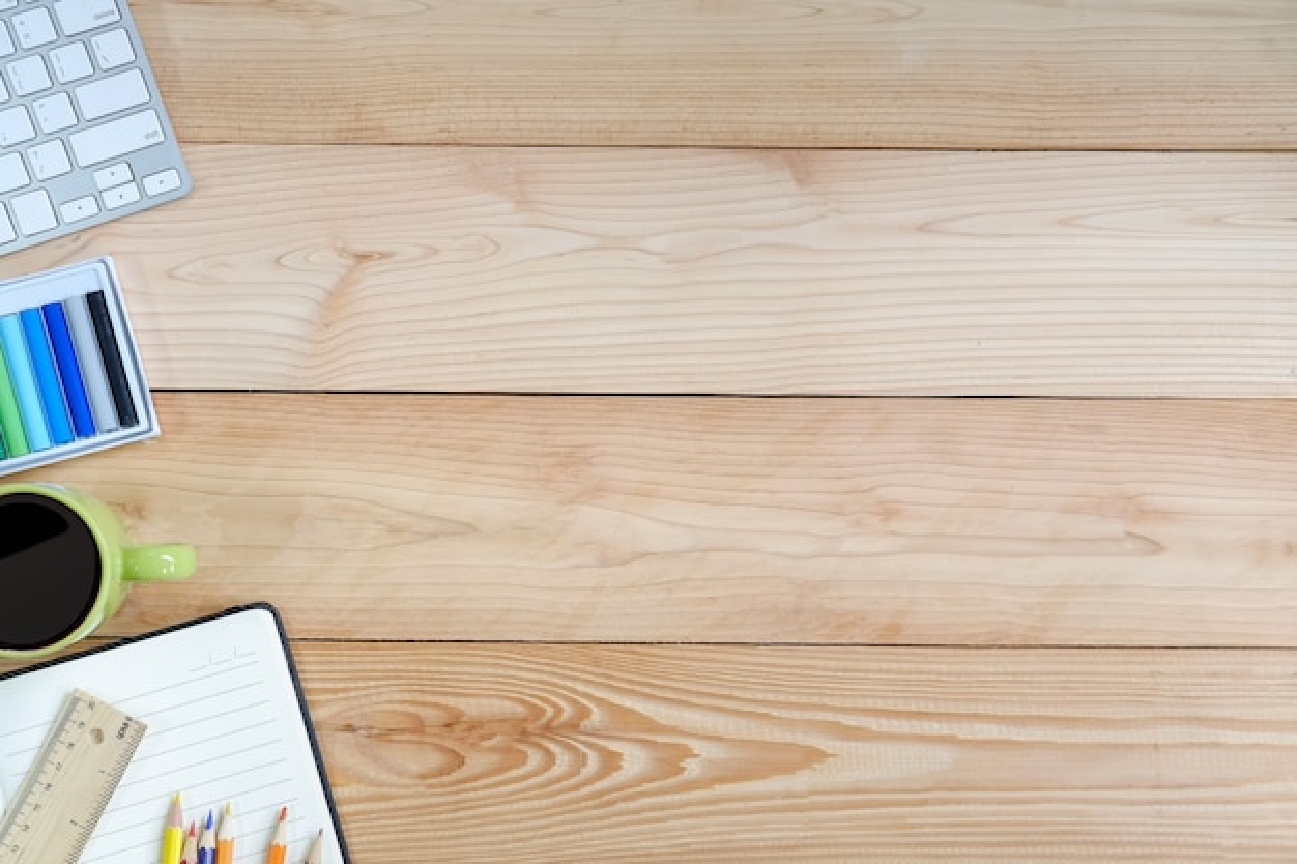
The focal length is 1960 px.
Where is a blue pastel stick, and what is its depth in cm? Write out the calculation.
Position in the image: (46, 376)
Edges: (27, 309), (65, 442)
Size in the image = √((65 − 27)² + (442 − 309)²) = 138 px
Actual size ≈ 5.9 cm
Distance = focal length × actual size ÷ size in the image = 1960 × 5.9 ÷ 138 = 83.8 cm
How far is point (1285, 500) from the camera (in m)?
0.882
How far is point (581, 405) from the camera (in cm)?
87.3
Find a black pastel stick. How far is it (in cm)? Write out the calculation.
Position in the image: (112, 359)
Edges: (94, 293), (129, 427)
Size in the image = √((129 − 94)² + (427 − 293)²) = 138 px
Actual size ≈ 6.1 cm
Distance = focal length × actual size ÷ size in the image = 1960 × 6.1 ÷ 138 = 86.6 cm
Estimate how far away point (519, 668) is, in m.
0.871
